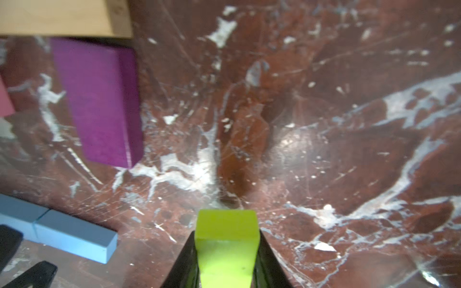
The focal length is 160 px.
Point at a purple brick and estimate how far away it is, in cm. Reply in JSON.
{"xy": [100, 100], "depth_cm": 7.8}
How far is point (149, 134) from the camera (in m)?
0.100
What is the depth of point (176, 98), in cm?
8.8
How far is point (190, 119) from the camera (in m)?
0.093
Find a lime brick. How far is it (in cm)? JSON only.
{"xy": [226, 249], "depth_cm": 7.4}
